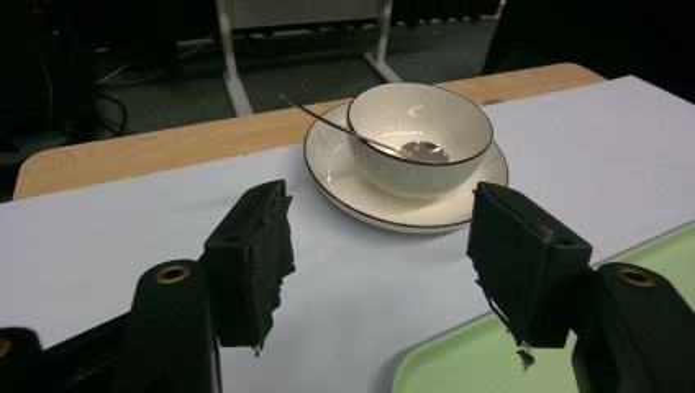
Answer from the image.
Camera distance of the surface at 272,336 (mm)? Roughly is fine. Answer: 225
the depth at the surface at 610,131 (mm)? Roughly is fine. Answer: 427
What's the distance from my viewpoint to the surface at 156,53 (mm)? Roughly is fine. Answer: 1548
